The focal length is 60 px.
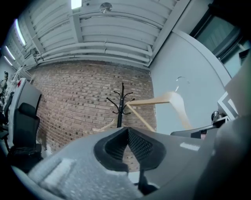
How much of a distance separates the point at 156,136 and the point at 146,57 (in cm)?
142.5

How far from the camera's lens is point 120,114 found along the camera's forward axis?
2.227ft

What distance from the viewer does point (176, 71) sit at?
651 millimetres

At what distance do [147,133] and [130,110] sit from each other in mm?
885

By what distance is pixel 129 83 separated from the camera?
1132 millimetres

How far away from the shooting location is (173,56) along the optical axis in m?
0.672

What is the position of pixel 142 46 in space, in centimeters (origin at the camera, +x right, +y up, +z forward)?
(37.8, 127.3, 111.2)

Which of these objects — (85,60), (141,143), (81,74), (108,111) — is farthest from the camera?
(85,60)

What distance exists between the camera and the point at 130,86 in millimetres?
1106

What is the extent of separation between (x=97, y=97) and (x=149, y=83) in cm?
108.0

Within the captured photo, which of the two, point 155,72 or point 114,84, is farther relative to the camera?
point 155,72

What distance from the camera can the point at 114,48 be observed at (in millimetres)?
1165

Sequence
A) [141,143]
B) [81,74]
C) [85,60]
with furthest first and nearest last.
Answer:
[85,60] > [81,74] > [141,143]

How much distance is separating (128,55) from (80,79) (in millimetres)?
1058

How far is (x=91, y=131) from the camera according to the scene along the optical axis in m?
0.723

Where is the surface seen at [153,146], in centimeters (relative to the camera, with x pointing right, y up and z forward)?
(2.7, -4.8, 4.7)

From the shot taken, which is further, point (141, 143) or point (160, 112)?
point (160, 112)

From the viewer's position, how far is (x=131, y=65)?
4.375 ft

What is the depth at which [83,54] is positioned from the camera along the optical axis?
990 mm

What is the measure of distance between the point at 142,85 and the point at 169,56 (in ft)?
2.478

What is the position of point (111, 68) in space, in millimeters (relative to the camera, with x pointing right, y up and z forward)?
(-327, 666, 1178)

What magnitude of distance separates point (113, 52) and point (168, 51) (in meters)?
1.042
